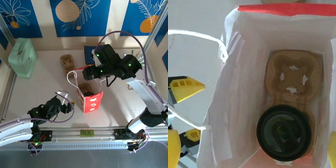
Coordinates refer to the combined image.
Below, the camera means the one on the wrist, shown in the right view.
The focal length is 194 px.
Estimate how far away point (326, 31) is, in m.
0.23
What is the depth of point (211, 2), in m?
0.54
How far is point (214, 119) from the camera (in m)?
0.21
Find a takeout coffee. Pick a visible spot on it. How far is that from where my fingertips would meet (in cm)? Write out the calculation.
Where the fingertips would meet: at (254, 140), depth: about 9.4 cm
Takeout coffee: at (285, 131), depth: about 30.6 cm
Forward = object depth - fingertip depth = 30.6 - 9.4 = 21.2 cm
Right of the fingertips: about 5.1 cm
Down from the fingertips: about 6.2 cm
Distance = sqrt(forward^2 + right^2 + down^2) = sqrt(21.2^2 + 5.1^2 + 6.2^2) = 22.7 cm
